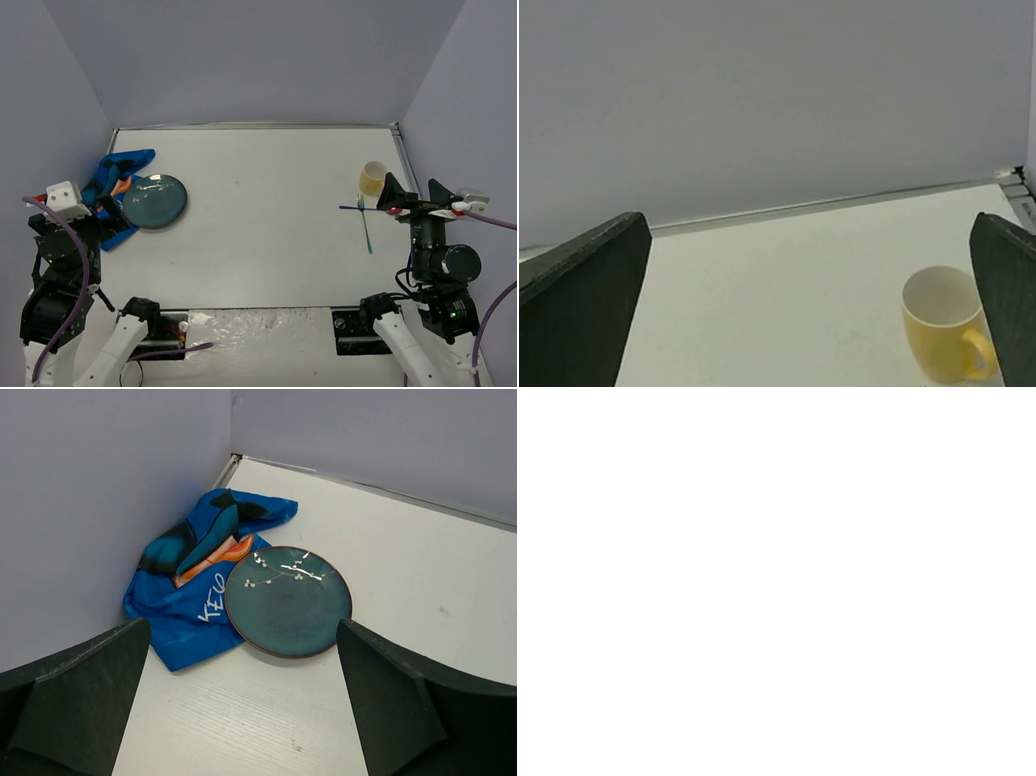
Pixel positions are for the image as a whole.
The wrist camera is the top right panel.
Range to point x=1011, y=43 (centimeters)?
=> roughly 70.2 centimeters
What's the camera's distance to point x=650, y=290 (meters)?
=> roughly 0.763 meters
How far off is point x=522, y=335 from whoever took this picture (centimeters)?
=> roughly 9.1 centimeters
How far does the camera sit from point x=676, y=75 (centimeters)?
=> roughly 73.6 centimeters
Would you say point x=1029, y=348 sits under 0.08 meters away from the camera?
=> nope
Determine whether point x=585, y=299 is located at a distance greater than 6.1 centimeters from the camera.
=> yep
